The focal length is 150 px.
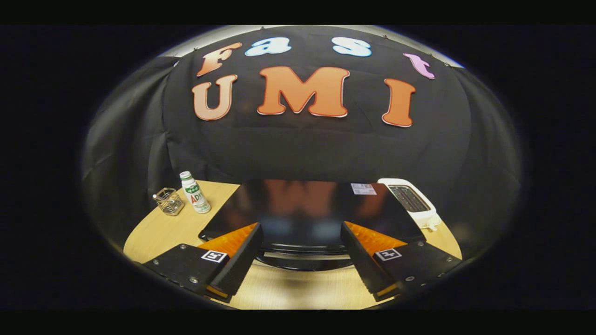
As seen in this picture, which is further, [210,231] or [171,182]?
[171,182]

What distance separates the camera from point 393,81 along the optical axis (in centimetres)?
45.9

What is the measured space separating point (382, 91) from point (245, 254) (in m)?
0.738

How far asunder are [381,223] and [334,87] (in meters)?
0.578

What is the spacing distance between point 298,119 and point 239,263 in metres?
0.624

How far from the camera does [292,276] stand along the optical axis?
10.78 inches

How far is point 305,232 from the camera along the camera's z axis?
0.690 ft

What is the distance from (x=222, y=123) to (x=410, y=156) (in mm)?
963

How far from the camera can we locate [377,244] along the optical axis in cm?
9.4

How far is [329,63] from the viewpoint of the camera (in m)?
0.458

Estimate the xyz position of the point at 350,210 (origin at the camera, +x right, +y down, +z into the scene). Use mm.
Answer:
(89, 77, 265)

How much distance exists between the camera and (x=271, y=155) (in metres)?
0.700

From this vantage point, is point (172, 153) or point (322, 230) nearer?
point (322, 230)

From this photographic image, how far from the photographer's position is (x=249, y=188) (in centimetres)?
33.1

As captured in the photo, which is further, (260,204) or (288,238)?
(260,204)

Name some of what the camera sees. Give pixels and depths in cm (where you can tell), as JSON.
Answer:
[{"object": "white toaster", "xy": [410, 201], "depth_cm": 36.3}, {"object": "desk", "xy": [154, 233]}, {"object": "bottle", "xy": [194, 192], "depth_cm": 42.9}, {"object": "wire basket", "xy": [169, 201]}]

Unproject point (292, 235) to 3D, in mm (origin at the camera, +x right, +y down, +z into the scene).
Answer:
(-14, 102, 204)

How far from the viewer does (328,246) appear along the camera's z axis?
183 mm
